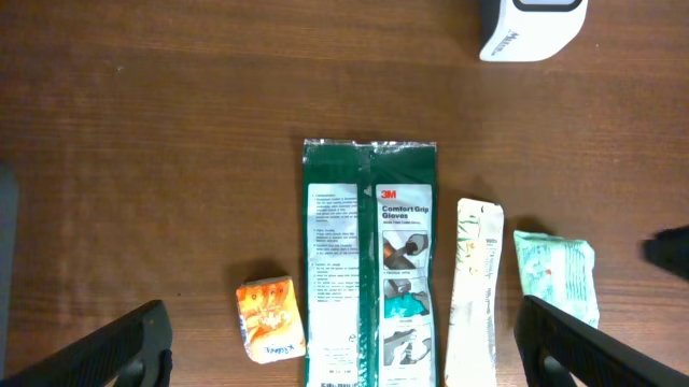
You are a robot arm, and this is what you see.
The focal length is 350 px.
Q1. Determine the physical width of the small orange packet at [271, 327]. (Unit: centimeters)
A1. Approx. 5.6 cm

